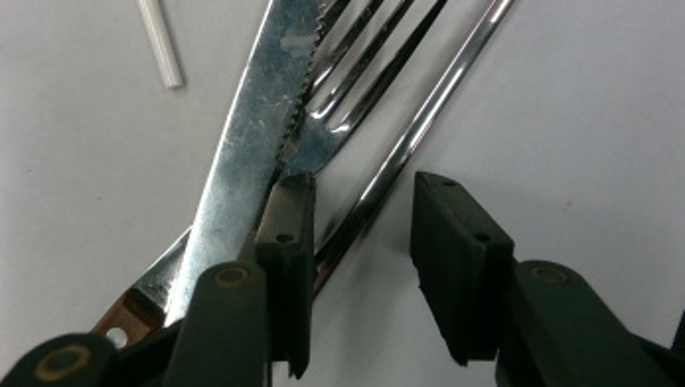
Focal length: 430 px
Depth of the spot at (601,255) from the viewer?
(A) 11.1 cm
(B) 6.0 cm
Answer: A
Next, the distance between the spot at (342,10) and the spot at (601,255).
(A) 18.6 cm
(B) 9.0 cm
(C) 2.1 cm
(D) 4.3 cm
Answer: B
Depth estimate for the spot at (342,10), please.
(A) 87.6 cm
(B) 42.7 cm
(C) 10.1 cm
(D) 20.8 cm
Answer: C
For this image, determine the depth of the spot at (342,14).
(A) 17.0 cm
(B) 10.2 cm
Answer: B
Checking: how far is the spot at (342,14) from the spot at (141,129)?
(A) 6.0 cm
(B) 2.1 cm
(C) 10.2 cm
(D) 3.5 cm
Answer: A
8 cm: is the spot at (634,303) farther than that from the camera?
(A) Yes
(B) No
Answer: A
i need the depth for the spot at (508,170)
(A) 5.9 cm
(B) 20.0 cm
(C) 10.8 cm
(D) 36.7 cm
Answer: C
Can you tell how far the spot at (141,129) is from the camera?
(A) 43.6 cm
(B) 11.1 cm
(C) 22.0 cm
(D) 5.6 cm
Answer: B
